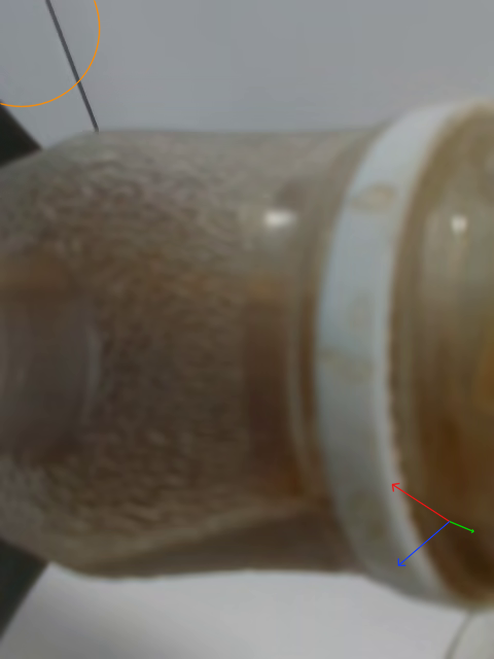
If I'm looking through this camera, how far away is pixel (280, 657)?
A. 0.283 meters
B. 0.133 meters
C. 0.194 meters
C
